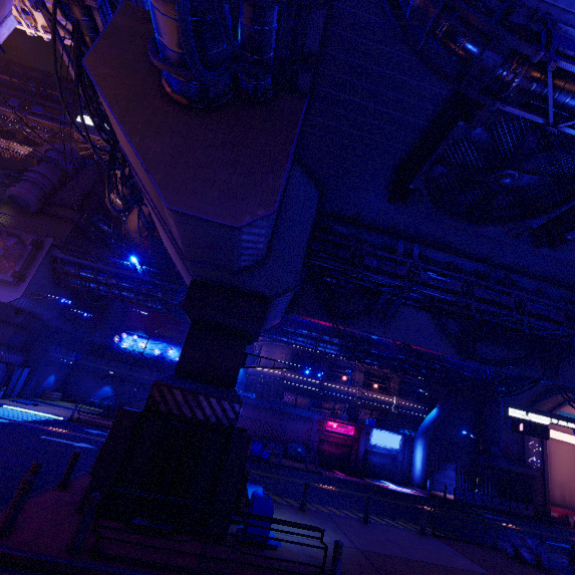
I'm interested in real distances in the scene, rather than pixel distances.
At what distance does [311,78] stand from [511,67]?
515cm

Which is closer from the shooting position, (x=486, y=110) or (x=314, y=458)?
(x=486, y=110)

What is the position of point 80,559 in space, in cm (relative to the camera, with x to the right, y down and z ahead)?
(-411, 544, 636)

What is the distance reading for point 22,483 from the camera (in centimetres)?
696

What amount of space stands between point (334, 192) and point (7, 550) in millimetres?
13969

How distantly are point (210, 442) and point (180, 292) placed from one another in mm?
22655

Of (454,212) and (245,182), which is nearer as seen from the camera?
(245,182)

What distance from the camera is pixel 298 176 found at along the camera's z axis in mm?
12679

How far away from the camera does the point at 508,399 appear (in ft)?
103

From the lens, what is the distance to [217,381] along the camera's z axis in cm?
1122

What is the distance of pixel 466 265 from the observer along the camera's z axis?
15.7m

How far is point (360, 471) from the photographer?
3226cm

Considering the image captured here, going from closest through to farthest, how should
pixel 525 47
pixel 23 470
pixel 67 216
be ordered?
pixel 525 47
pixel 23 470
pixel 67 216

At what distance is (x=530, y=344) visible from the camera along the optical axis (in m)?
16.3

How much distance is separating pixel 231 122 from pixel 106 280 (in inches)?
1008

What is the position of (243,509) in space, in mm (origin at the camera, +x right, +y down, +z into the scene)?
(-1641, 8330, 11804)

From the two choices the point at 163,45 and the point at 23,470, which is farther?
the point at 23,470

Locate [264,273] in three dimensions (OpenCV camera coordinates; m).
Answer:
(-0.78, -0.46, 11.10)

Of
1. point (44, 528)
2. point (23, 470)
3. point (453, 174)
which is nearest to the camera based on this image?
point (44, 528)

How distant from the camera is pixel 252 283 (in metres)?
11.0

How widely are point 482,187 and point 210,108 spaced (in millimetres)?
9002

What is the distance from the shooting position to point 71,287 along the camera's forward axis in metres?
30.5

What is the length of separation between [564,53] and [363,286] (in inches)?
439
